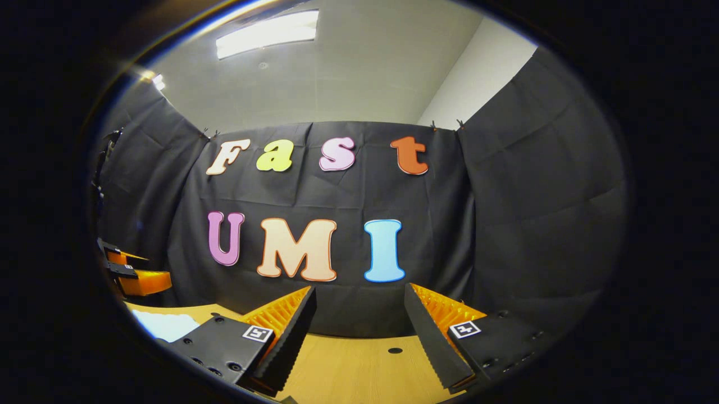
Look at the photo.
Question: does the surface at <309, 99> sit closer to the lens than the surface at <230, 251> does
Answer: No

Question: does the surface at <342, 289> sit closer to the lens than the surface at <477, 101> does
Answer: Yes

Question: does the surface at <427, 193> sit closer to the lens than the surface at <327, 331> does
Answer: No

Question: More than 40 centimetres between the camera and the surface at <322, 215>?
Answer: Yes

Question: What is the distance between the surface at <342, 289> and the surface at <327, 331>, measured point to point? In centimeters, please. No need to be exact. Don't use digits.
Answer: Twenty-five centimetres

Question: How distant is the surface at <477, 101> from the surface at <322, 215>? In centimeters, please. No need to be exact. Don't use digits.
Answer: One hundred thirty-nine centimetres

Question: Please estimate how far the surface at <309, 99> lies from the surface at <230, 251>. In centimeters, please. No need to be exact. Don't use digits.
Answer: Two hundred eight centimetres

